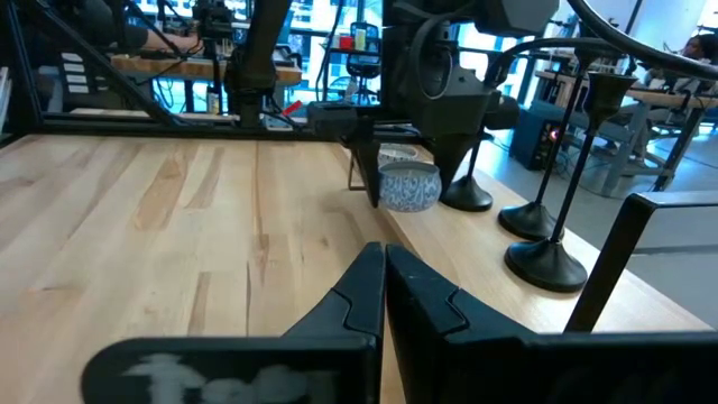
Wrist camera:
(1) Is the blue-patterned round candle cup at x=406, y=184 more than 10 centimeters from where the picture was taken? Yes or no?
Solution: yes
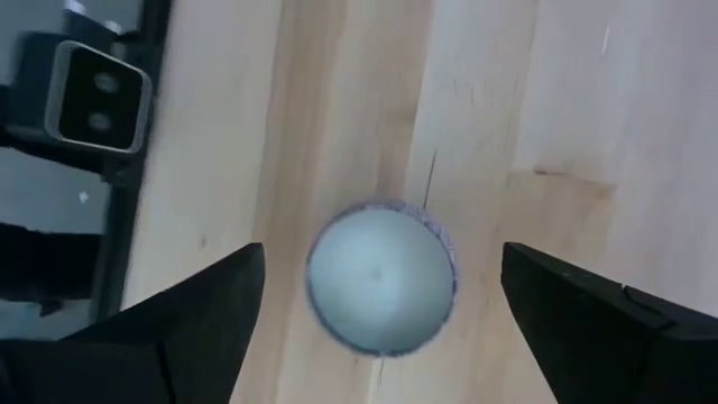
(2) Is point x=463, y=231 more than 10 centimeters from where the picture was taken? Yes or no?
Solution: yes
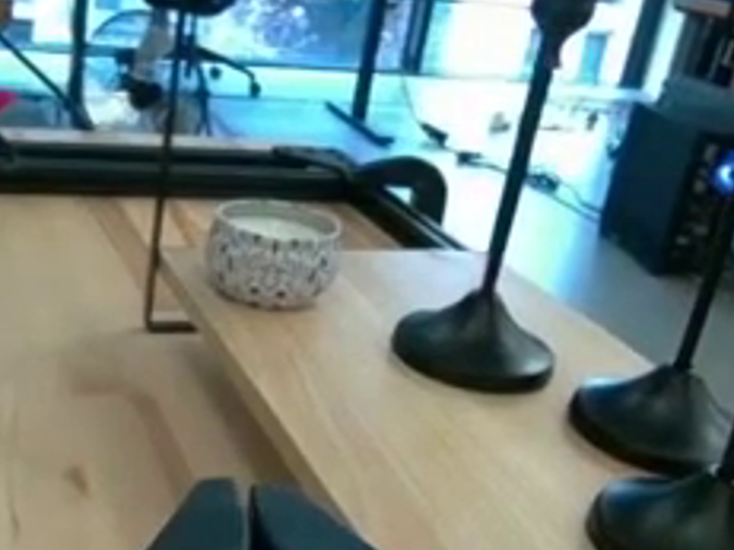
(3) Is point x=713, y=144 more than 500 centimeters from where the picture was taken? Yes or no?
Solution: no
